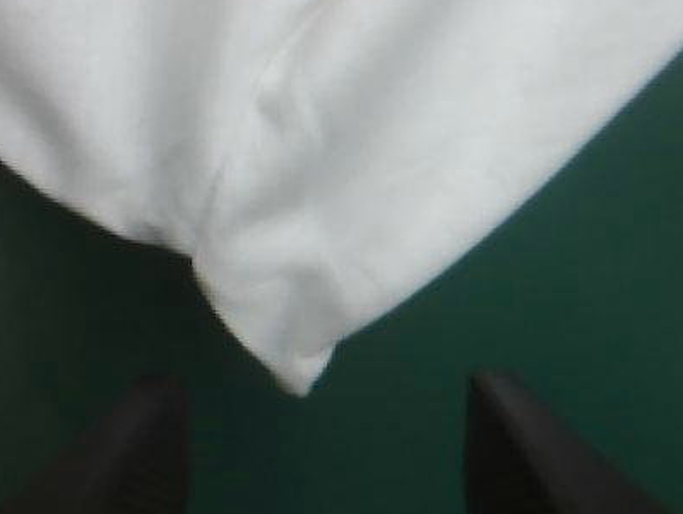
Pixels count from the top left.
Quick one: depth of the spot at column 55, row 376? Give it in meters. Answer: 0.185
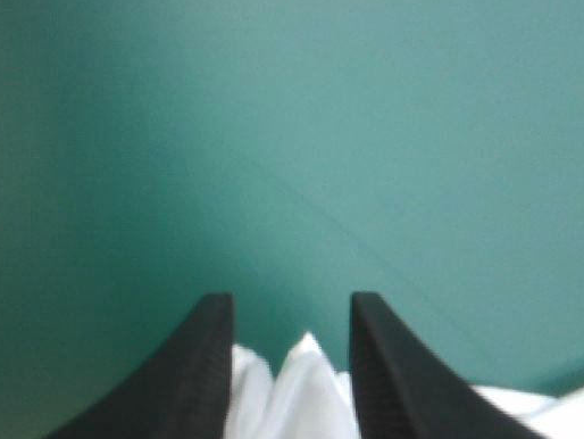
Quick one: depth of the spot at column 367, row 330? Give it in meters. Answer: 0.100
